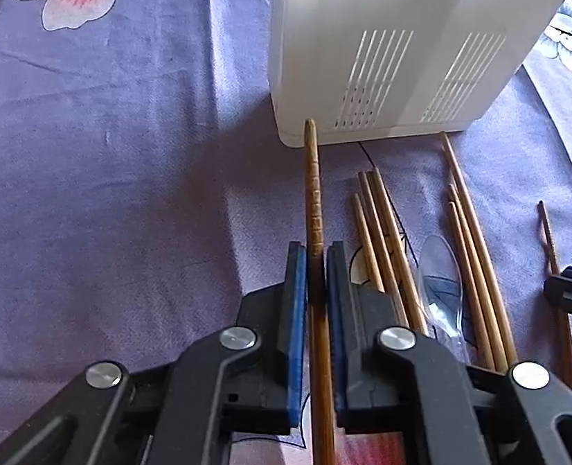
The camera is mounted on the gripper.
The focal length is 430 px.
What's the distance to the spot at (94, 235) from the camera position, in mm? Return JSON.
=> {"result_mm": 217}
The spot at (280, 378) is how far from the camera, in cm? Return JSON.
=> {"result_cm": 7.7}
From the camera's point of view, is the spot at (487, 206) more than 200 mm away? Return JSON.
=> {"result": true}
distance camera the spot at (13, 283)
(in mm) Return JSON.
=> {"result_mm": 201}
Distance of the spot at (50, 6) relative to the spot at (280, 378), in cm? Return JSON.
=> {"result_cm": 35.0}
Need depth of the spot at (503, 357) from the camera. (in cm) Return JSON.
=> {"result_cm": 20.4}
